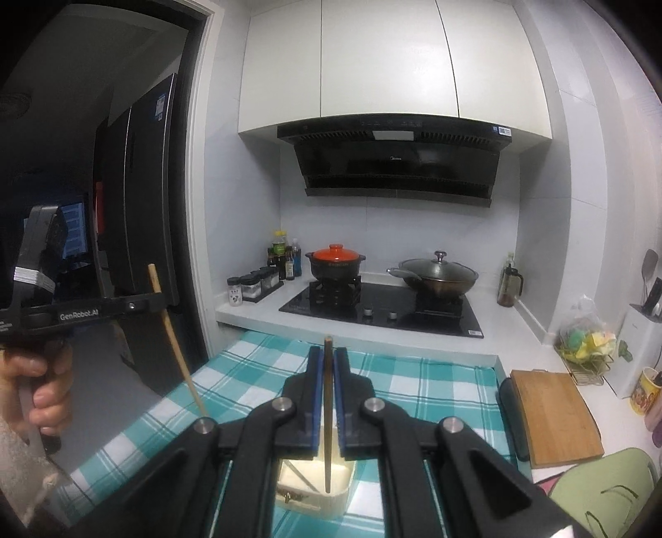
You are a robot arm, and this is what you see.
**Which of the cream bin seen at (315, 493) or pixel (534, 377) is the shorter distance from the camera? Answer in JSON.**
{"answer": "cream bin seen at (315, 493)"}

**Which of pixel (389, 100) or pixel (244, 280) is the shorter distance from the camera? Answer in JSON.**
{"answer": "pixel (389, 100)"}

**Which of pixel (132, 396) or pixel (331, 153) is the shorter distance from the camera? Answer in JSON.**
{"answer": "pixel (331, 153)"}

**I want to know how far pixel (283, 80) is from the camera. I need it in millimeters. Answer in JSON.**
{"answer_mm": 772}

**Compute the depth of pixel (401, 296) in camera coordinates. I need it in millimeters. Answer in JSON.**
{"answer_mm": 1097}

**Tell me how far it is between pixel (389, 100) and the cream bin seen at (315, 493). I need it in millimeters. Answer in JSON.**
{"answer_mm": 1044}

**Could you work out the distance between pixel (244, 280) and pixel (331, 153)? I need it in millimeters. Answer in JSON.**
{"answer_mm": 656}

